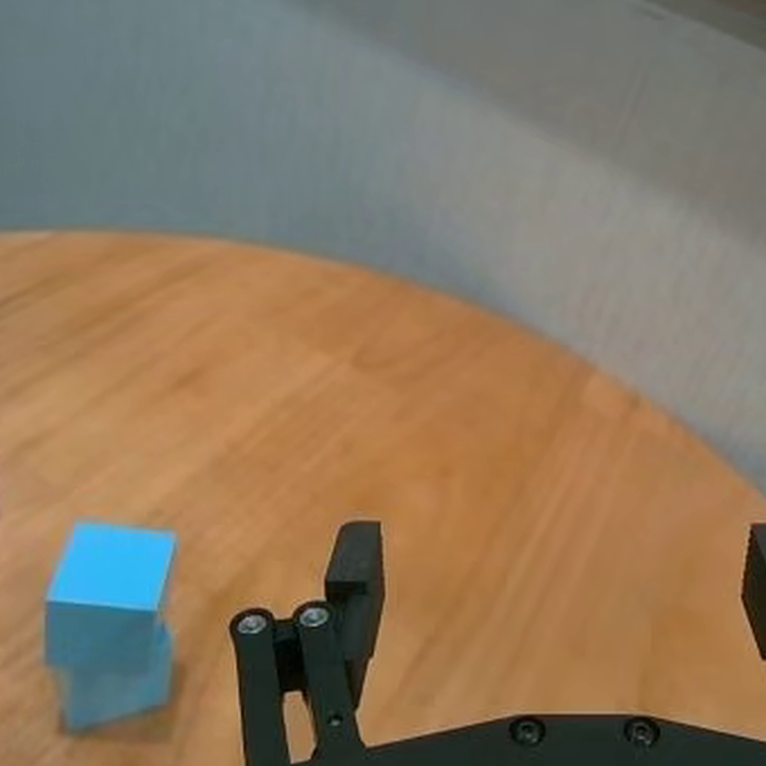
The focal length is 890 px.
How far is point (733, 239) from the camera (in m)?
0.478
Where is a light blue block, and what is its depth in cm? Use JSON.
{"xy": [109, 589], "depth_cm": 25.2}
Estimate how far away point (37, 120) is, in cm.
84.8
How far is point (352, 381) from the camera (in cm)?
46.8
